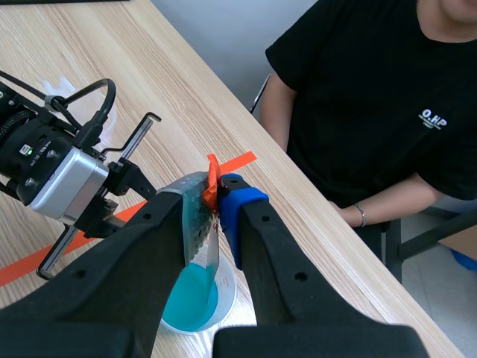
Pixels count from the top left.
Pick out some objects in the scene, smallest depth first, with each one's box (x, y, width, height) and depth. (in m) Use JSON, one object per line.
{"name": "orange tape strip", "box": [0, 151, 256, 136], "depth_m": 0.335}
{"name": "turquoise cup", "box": [161, 245, 75, 89], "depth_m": 0.356}
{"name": "clear plastic glove", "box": [42, 77, 75, 74], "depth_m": 0.478}

